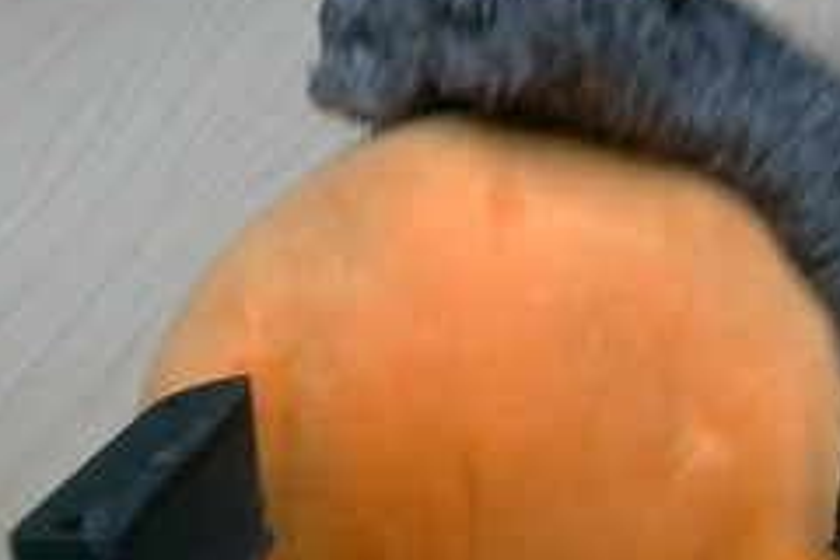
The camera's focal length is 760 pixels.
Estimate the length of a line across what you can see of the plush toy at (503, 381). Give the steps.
Real size: about 8.6 cm
Edge pixels: (212, 270), (830, 506)
Size in pixels = sqrt((830 - 212)^2 + (506 - 270)^2) = 662 px
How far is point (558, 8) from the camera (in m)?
0.099
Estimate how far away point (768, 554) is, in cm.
9.0
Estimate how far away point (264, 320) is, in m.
0.095
